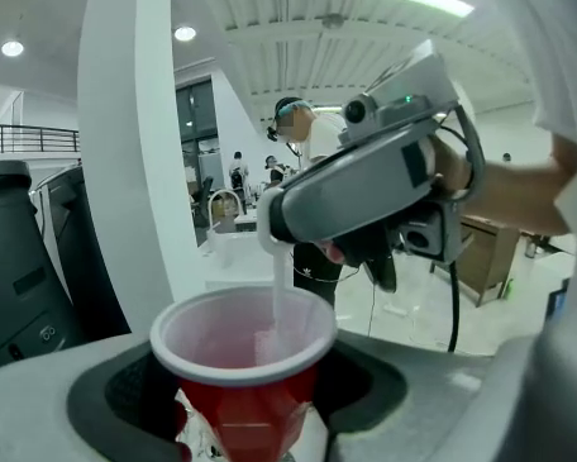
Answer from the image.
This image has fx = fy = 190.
From where the picture was taken, the cup at (246, 403) is about 49 millimetres away.
From where the picture was taken, the spot at (115, 190) is about 359 millimetres away.
Measured from the camera, the spot at (418, 268) is 2452 millimetres away.
Relative to the spot at (262, 222), the spot at (297, 109) is further back by 803 millimetres.
Seen from the camera, the spot at (206, 156) lies at a depth of 4472 millimetres.
The distance from the camera to the spot at (173, 319) is 66 millimetres.
